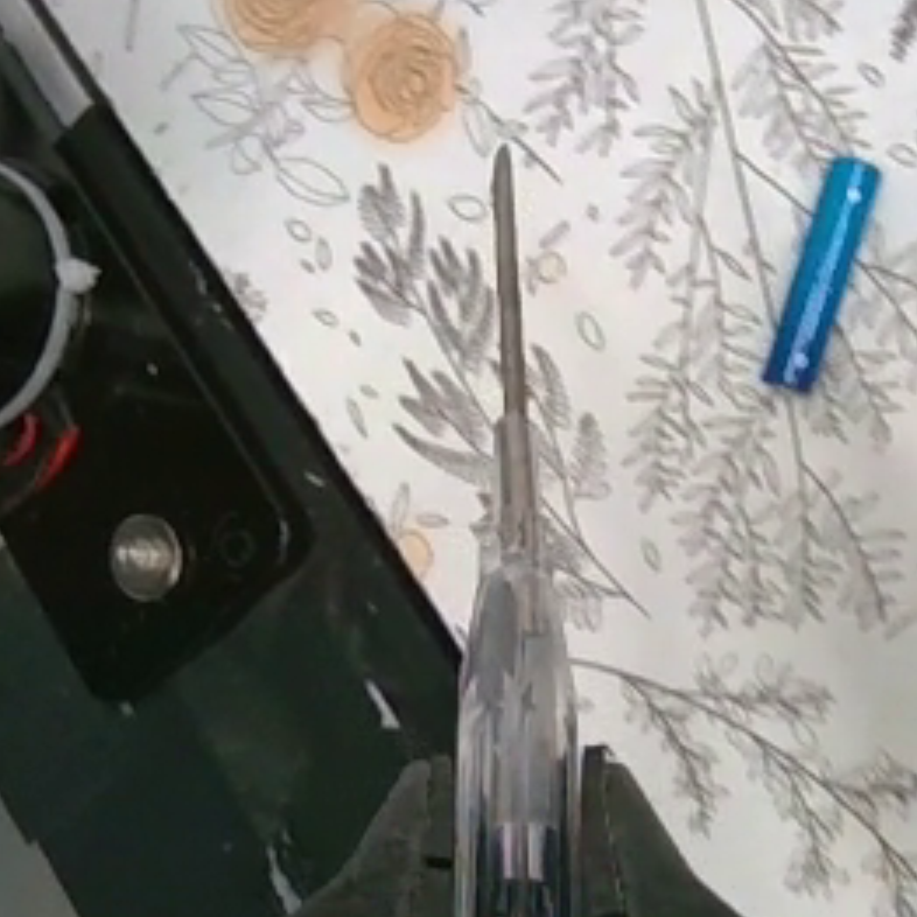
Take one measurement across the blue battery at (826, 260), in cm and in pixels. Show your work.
Actual size ~ 4.2 cm
Endpoints: (787, 385), (858, 162)
Size in pixels = sqrt((858 - 787)**2 + (385 - 162)**2) = 234 px
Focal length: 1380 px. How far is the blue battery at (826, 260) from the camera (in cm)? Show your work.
Depth = focal length * actual size / size in pixels = 1380 * 4.2 / 234 = 24.8 cm
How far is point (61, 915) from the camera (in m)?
0.34
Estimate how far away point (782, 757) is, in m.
0.26
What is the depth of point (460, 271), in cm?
29.1
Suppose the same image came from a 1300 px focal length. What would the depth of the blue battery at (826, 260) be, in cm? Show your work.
Depth = focal length * actual size / size in pixels = 1300 * 4.2 / 234 = 23.3 cm
